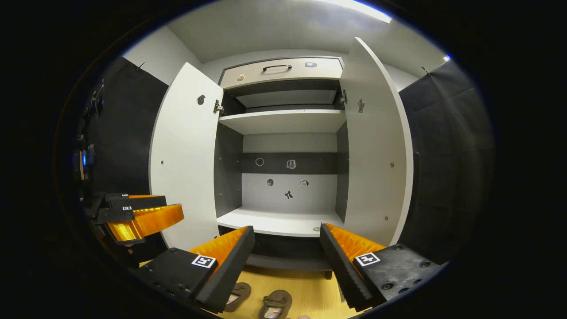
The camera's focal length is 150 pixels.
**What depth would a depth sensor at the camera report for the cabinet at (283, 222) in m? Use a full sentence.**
In this image, the depth of the cabinet at (283, 222) is roughly 0.520 meters.

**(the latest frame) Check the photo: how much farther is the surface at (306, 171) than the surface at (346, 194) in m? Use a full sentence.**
With the surface at (346, 194) set to zero depth, the surface at (306, 171) sits at 0.227 meters.

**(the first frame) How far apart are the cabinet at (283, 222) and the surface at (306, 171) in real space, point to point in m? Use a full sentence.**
The distance from the cabinet at (283, 222) to the surface at (306, 171) is 0.303 meters.

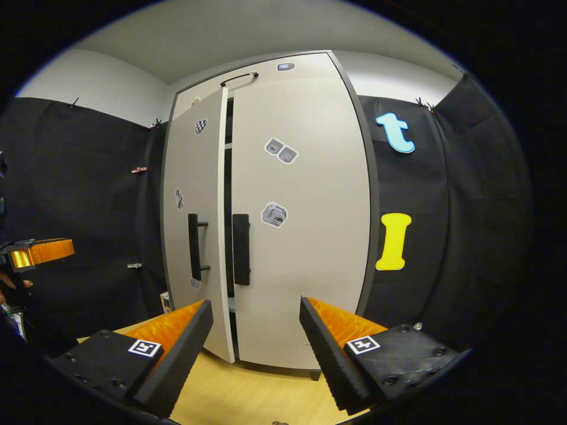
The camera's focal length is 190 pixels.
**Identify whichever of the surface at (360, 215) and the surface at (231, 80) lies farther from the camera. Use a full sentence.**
Seen from the camera, of the surface at (360, 215) and the surface at (231, 80) the further one is the surface at (231, 80).

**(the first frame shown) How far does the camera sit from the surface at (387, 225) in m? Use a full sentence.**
The distance between the lens and the surface at (387, 225) is 0.161 meters.

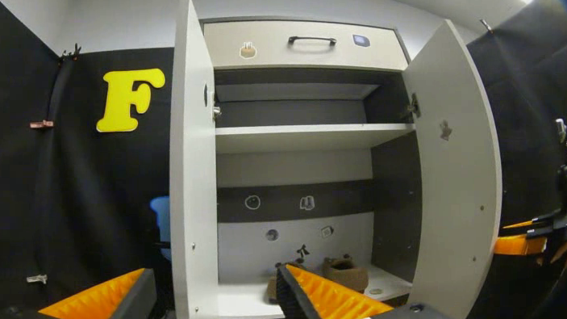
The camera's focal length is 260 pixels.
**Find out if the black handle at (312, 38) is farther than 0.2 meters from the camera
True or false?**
true

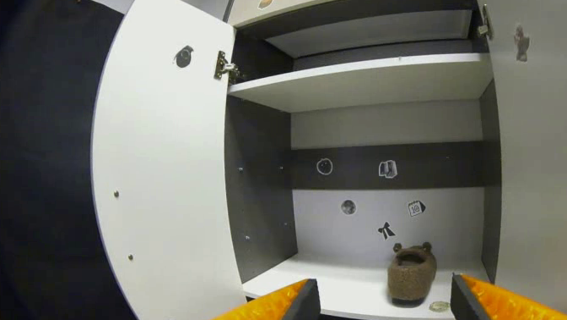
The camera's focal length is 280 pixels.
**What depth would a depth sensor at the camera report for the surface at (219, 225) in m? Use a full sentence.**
In camera coordinates, the surface at (219, 225) has a depth of 0.484 meters.

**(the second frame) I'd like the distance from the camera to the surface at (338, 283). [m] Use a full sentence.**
The distance between the lens and the surface at (338, 283) is 0.309 meters.

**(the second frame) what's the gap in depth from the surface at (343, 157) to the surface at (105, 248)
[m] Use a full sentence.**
Along the viewing axis, the surface at (105, 248) lies beyond the surface at (343, 157) by 0.342 meters.

